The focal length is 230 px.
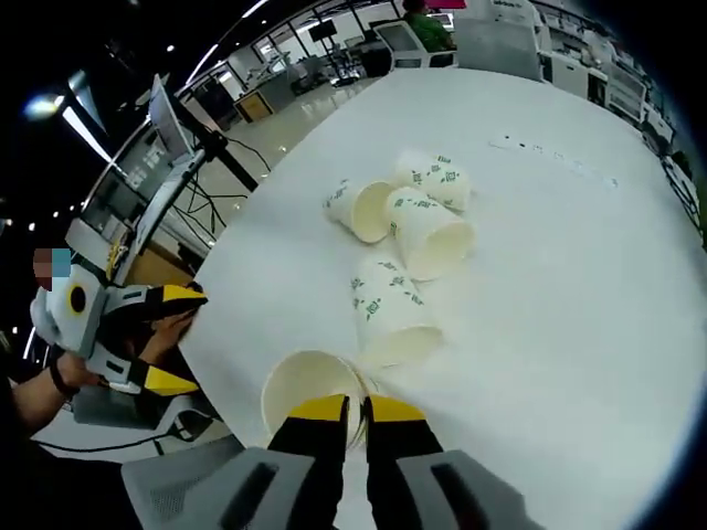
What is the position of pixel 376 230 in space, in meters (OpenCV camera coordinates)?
(0.025, -0.062, 0.262)

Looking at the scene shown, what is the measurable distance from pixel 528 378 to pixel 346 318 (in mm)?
199

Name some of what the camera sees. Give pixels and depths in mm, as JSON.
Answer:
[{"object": "upright cup", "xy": [309, 393], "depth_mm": 144}, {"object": "toppled cups", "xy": [402, 243], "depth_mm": 215}]

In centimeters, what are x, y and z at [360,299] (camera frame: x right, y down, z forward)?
(0.5, 1.3, 18.9)

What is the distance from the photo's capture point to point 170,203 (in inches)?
14.05

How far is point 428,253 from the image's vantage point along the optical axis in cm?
20.5

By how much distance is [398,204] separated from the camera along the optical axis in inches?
8.84

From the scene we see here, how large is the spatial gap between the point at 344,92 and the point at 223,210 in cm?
263.6

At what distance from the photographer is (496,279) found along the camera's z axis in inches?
8.16

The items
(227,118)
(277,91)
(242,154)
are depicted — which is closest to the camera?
(242,154)

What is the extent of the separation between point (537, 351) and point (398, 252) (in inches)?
7.38

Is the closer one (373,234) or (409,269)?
(409,269)

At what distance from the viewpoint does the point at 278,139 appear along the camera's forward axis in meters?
2.527

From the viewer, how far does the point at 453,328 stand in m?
0.204

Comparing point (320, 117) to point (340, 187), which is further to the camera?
point (320, 117)

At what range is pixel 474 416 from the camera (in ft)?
0.528

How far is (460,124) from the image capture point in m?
0.342

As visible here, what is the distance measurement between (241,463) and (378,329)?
0.131 metres
